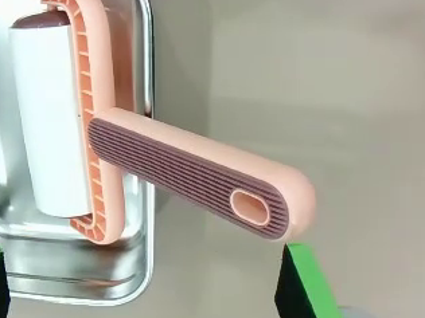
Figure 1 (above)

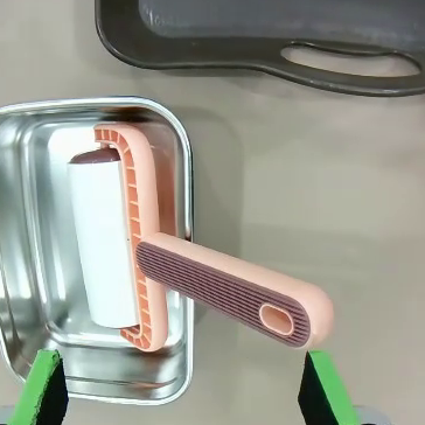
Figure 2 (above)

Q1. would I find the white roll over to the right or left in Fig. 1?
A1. left

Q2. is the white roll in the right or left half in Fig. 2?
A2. left

